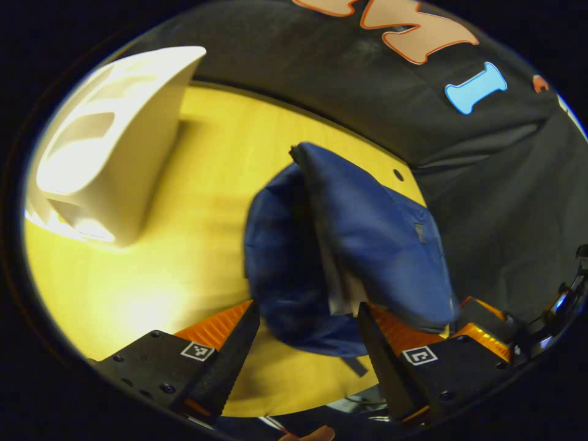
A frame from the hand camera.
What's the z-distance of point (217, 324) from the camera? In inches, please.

4.0 inches

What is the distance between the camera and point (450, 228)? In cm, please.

56.2 centimetres

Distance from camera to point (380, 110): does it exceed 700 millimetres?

No

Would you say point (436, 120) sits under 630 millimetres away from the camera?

Yes

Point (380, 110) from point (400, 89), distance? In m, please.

0.078 metres

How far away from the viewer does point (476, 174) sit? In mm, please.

341 millimetres

